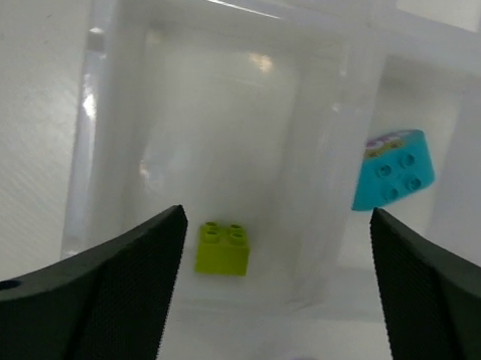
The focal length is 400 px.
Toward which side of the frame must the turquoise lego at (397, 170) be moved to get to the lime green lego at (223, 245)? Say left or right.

Left.

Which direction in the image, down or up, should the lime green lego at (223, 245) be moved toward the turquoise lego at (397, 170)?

Up.

